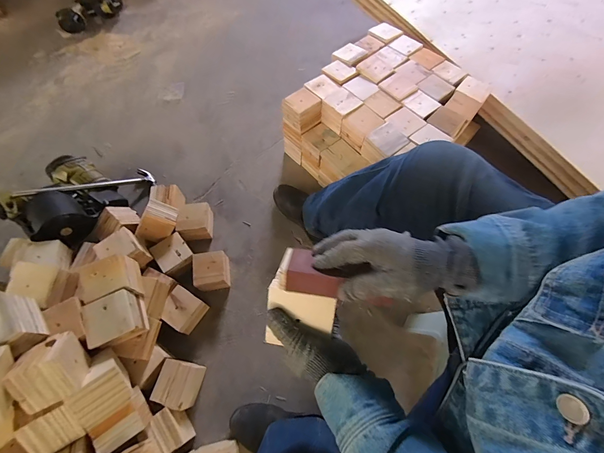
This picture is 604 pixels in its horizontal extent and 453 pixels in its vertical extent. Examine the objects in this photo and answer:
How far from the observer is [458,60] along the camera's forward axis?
109.3 cm

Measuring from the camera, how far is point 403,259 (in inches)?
13.36

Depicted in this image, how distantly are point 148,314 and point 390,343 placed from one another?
65.0 cm

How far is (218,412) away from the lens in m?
0.772

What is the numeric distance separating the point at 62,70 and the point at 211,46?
0.680m

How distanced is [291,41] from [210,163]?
0.798 metres

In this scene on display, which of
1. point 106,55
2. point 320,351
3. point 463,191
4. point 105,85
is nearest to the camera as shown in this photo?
point 320,351

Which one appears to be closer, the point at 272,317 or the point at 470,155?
the point at 272,317

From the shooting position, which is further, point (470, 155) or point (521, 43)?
point (521, 43)

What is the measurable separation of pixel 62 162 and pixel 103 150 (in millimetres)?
180

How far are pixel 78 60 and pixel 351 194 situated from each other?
146.2 cm

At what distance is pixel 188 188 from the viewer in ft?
3.468

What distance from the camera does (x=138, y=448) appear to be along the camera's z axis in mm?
631

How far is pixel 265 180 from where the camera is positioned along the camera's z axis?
1089 mm

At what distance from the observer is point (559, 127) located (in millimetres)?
932

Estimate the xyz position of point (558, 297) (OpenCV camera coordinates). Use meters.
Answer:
(0.199, 0.055, 0.227)

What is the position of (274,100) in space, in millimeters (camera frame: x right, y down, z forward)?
(-116, -544, 1262)

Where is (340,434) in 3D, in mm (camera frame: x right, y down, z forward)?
(43, 231, 326)

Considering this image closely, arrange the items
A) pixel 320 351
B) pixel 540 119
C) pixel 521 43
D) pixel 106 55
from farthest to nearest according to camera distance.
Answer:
1. pixel 106 55
2. pixel 521 43
3. pixel 540 119
4. pixel 320 351

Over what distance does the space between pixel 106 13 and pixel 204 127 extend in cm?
88.5

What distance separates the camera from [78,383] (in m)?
0.567

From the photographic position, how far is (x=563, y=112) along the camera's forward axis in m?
0.963

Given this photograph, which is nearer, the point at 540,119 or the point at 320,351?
the point at 320,351
